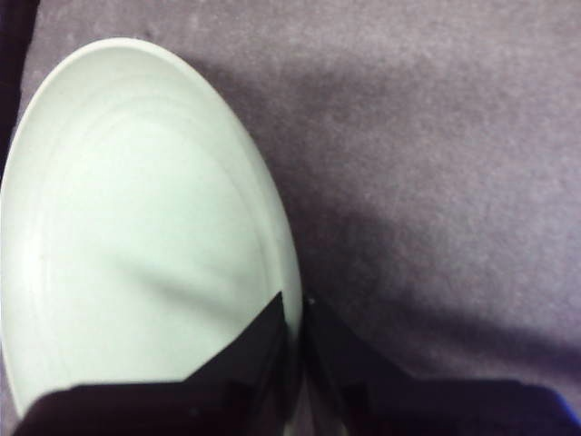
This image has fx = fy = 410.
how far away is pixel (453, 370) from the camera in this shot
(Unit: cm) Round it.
Depth: 13 centimeters.
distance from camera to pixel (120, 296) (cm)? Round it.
Close to 20 centimeters.
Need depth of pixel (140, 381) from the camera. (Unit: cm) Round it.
Close to 19 centimeters.
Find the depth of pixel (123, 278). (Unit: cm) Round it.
About 20 centimeters.
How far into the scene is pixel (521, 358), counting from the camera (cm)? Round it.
It's 12 centimeters away.
